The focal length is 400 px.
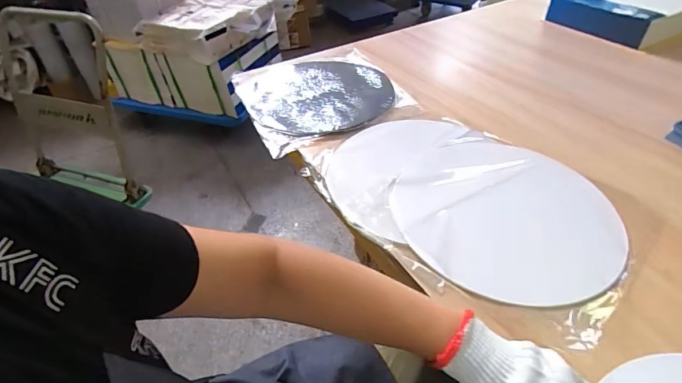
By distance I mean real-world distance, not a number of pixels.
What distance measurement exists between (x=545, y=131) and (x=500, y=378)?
1.765 feet

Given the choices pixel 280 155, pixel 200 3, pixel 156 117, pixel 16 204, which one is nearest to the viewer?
pixel 16 204

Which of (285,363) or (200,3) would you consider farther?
(200,3)

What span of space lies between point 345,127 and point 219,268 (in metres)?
0.419

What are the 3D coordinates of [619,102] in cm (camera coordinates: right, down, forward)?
(52.3, -16.7, 75.3)

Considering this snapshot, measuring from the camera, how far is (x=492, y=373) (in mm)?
331

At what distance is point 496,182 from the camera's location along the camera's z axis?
1.974 ft

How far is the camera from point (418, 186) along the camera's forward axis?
603 millimetres

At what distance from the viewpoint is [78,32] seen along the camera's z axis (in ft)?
7.309

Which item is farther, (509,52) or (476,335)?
(509,52)

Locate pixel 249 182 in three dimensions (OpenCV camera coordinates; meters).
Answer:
(-0.448, -0.043, 1.959)

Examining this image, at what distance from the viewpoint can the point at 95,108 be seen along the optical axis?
1.410m

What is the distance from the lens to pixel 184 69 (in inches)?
72.70

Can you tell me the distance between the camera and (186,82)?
74.86 inches

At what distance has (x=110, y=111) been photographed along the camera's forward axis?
1.440m

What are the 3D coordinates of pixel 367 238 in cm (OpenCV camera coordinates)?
(3.6, 6.2, 53.3)

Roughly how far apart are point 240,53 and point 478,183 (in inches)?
58.26

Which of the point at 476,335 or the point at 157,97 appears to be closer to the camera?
the point at 476,335

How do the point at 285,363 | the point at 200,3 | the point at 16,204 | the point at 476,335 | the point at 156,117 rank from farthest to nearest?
the point at 156,117 > the point at 200,3 > the point at 285,363 > the point at 476,335 > the point at 16,204

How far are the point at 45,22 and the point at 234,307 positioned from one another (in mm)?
2653

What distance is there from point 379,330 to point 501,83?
665mm

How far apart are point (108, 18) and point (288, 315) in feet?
6.480

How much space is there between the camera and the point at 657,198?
0.574 meters
